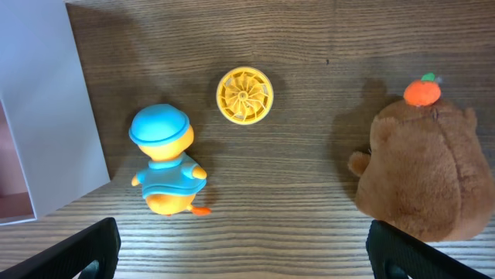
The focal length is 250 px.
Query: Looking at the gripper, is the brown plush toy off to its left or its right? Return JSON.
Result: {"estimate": "right"}
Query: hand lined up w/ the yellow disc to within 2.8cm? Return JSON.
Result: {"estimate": true}
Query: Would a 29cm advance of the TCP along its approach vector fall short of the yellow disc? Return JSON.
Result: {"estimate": false}
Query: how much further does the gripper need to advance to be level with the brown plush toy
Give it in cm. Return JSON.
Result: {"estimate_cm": 7.2}
